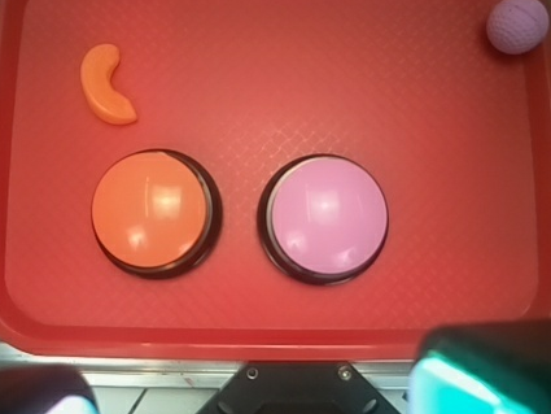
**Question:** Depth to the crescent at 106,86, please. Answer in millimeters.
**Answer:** approx. 294 mm

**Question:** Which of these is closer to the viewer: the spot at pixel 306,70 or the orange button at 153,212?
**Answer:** the orange button at 153,212

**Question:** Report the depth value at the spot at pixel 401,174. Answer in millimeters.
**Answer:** approx. 308 mm

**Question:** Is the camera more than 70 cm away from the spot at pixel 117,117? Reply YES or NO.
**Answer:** NO

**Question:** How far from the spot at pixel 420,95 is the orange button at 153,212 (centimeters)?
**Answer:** approx. 20.8 cm

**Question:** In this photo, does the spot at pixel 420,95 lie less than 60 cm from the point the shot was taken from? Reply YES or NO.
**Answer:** YES

